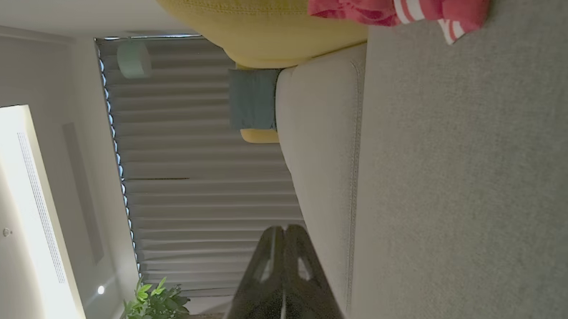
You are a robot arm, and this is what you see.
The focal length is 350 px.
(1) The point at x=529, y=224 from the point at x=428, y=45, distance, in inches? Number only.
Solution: 5.3
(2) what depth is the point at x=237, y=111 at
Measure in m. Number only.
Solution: 2.929
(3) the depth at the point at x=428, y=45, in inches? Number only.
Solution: 9.3
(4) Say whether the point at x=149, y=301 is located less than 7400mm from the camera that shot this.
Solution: yes
